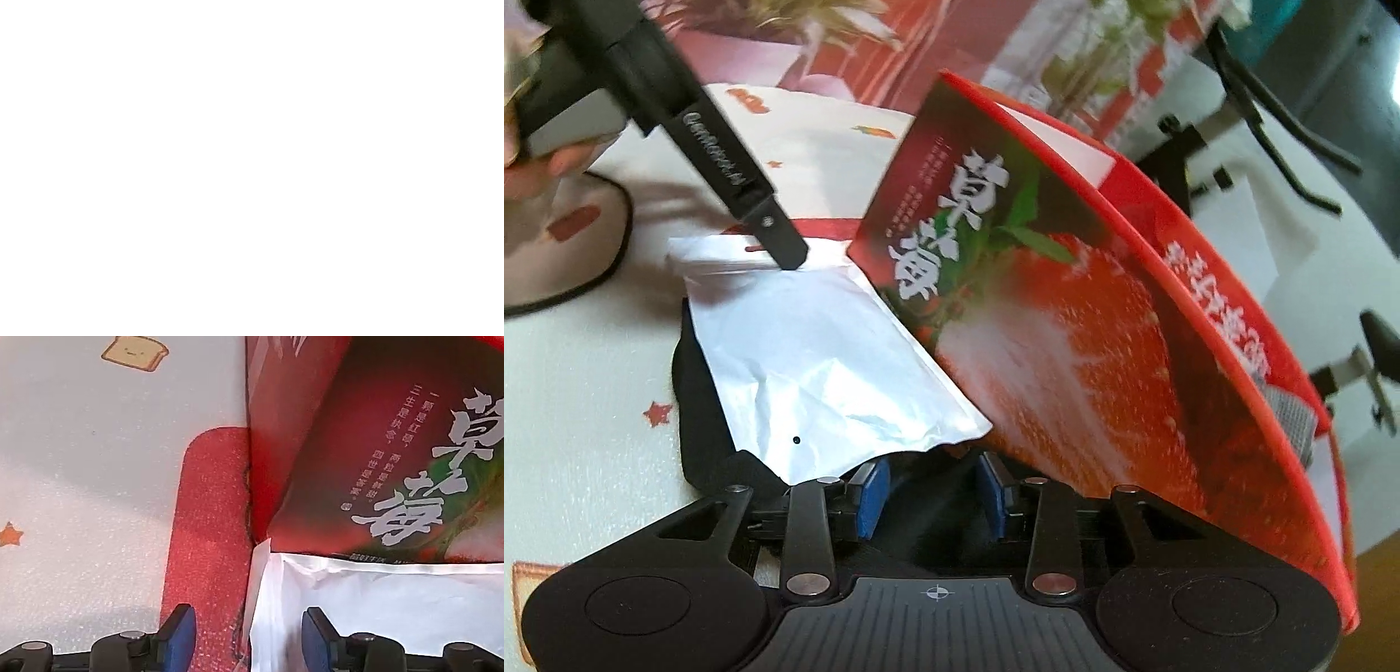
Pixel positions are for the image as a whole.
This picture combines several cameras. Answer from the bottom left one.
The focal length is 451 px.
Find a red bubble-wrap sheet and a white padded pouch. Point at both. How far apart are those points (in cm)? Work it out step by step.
Red bubble-wrap sheet: at (206, 525), depth ~ 20.5 cm
White padded pouch: at (383, 621), depth ~ 17.2 cm
Difference in the image plane ~ 8.3 cm
Depth difference = 20.5 - 17.2 = 3.3 cm
Total distance = sqrt(difference in the image plane**2 + depth difference**2) = sqrt(8.3**2 + 3.3**2) = 8.9 cm
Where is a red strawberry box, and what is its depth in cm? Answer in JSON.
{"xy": [465, 405], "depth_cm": 14.1}
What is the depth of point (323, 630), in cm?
11.8
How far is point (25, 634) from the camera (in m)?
0.146
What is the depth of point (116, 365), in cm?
27.2
